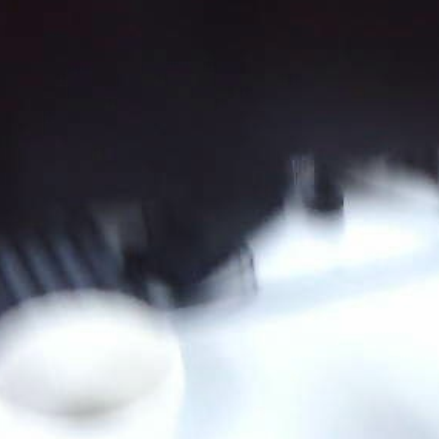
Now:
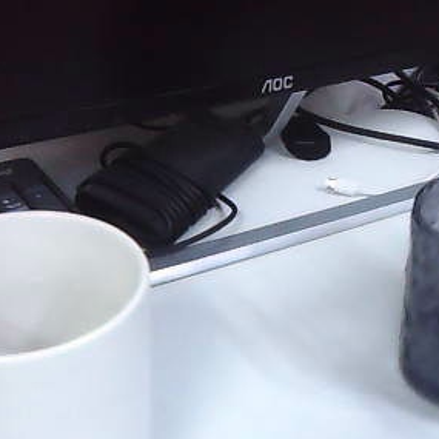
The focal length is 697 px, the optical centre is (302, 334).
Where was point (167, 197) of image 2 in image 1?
[197, 258]
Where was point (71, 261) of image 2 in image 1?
[122, 343]
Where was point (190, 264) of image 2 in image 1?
[212, 319]
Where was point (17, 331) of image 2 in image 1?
[73, 390]
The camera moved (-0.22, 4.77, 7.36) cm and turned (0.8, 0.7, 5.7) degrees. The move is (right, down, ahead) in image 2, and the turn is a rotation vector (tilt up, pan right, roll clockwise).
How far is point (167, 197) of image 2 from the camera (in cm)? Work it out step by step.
Match in image 1: (197, 258)
Lens distortion: small
Without the rotation = (197, 258) rotated by (-0.8, -0.7, -5.7) degrees = (182, 279)
Shift in y = 279 - 197 = 82 px
Pixels from centre = 279 - 334 = -55 px
Depth = (focal length * move down - pixels from centre * move ahead) / shift = (697 * 4.77 - (-55) * 7.36) / 82 = (3324.69 - (-404.8)) / 82 = 3729.49 / 82 = 45.5 cm
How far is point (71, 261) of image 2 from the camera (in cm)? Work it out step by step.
Match in image 1: (122, 343)
Lens distortion: small
Without the rotation = (122, 343) rotated by (-0.8, -0.7, -5.7) degrees = (115, 371)
Shift in y = 371 - 261 = 110 px
Pixels from centre = 371 - 334 = 37 px
Depth = (focal length * move down - pixels from centre * move ahead) / shift = (697 * 4.77 - 37 * 7.36) / 110 = (3324.69 - 272.32) / 110 = 3052.37 / 110 = 27.7 cm
